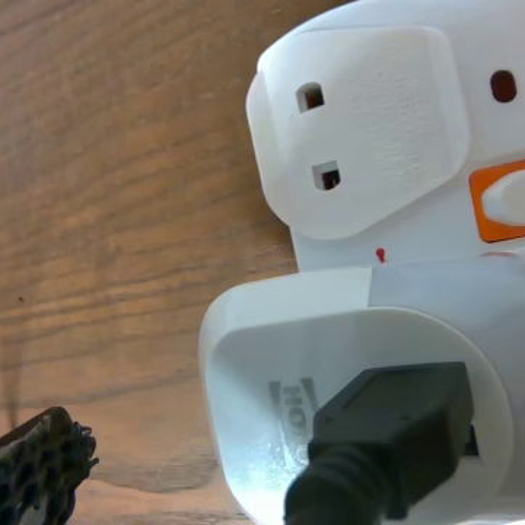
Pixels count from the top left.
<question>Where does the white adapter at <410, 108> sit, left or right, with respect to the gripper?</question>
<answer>right</answer>
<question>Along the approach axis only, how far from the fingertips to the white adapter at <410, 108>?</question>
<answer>approximately 32 millimeters</answer>
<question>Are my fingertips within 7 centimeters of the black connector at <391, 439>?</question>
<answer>yes</answer>
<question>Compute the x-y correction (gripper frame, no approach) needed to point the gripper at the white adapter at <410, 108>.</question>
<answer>right 24 millimeters, up 59 millimeters</answer>
